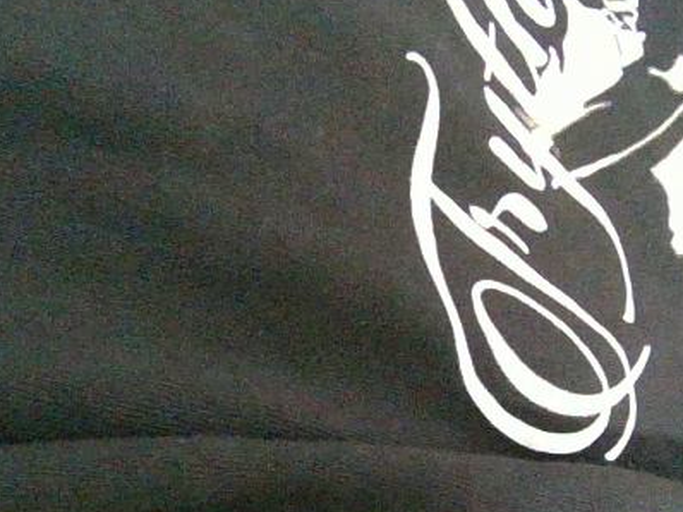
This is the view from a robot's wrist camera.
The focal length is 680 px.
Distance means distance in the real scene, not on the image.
distance between pixel (x=4, y=110) and pixel (x=568, y=21)	11.8 cm
distant one of pixel (x=48, y=452), pixel (x=640, y=390)	pixel (x=640, y=390)
range to pixel (x=568, y=21)	15.3 cm
pixel (x=4, y=110) depth	9.1 cm
distance camera to pixel (x=297, y=115)	11.5 cm
